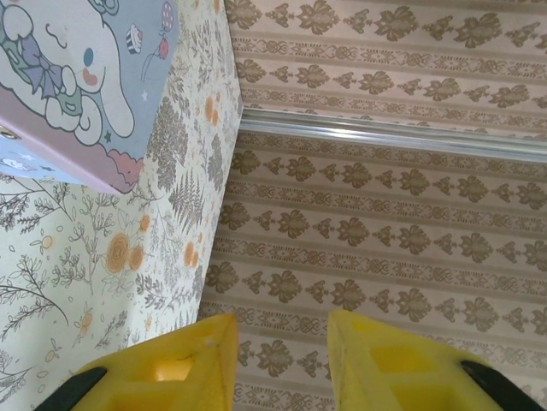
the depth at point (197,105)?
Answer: 49.3 centimetres
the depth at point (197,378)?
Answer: 6.1 centimetres
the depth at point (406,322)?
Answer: 67.5 centimetres
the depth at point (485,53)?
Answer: 59.0 centimetres
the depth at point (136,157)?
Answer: 19.2 centimetres
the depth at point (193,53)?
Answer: 45.2 centimetres
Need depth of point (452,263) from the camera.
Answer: 71.6 centimetres
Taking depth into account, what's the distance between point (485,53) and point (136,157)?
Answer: 65.3 centimetres
